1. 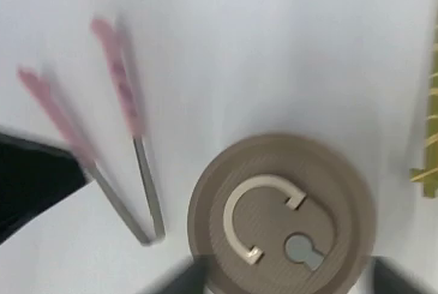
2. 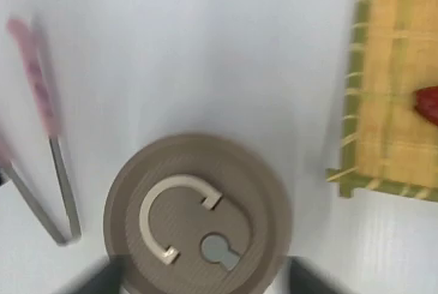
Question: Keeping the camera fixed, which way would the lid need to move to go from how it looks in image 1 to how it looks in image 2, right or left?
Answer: left

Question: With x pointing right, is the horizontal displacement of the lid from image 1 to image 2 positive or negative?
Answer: negative

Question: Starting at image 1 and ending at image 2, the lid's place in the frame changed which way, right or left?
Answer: left

